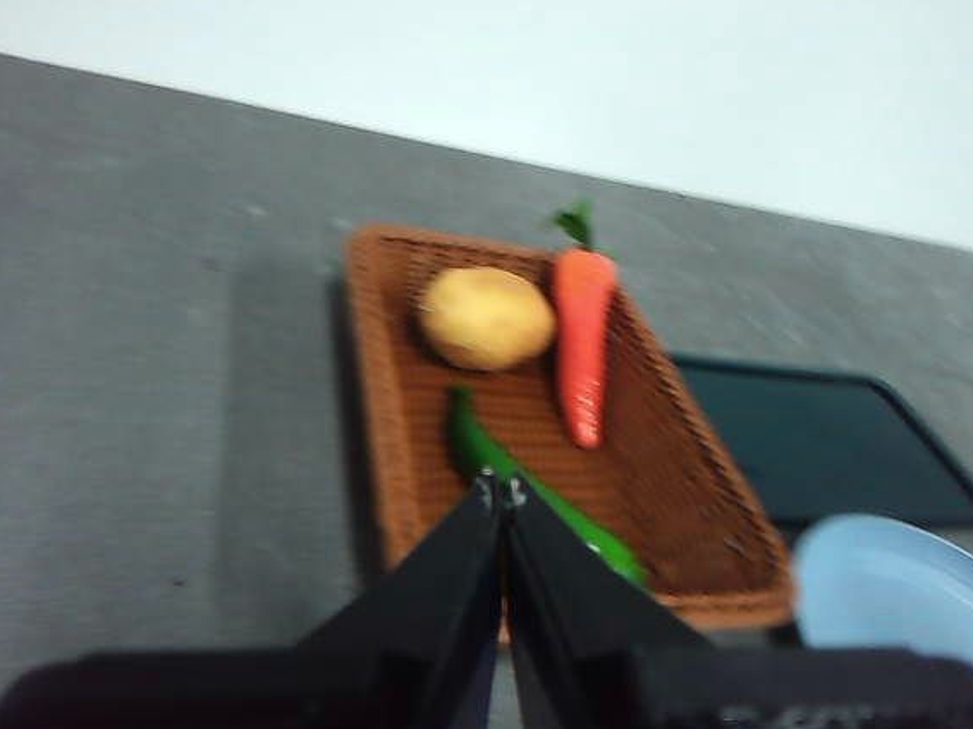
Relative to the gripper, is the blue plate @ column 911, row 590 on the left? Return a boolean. false
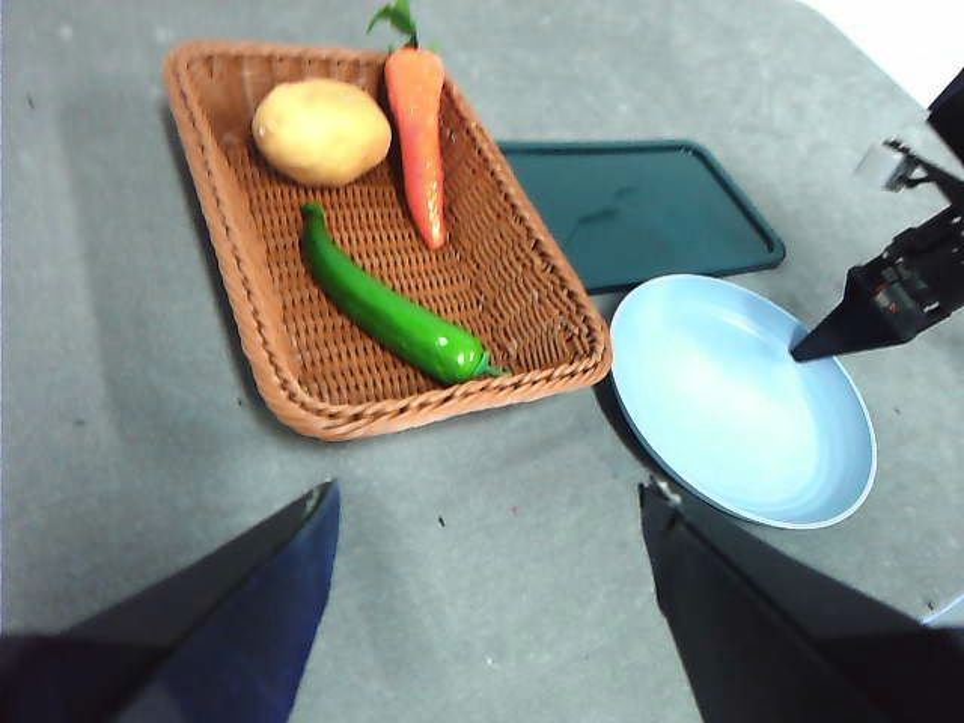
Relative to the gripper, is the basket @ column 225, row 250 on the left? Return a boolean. true
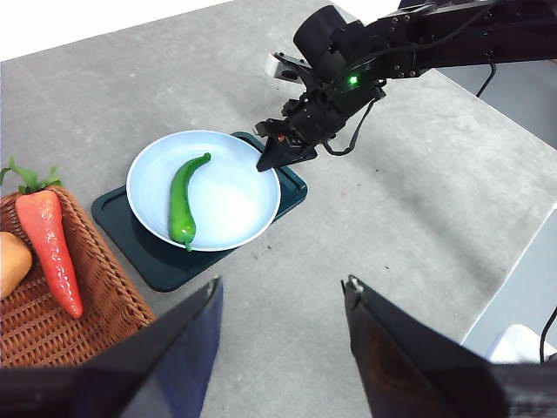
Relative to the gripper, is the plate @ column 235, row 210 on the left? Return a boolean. true
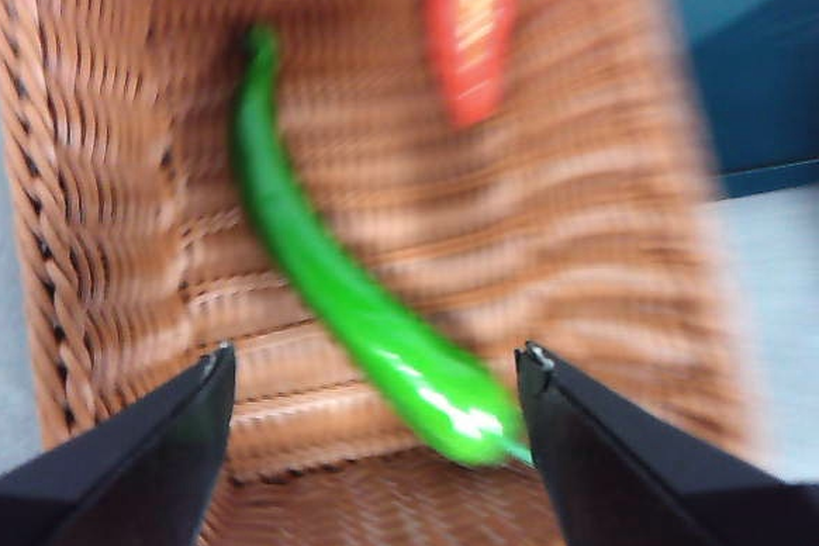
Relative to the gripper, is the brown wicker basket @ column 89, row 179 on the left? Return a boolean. true
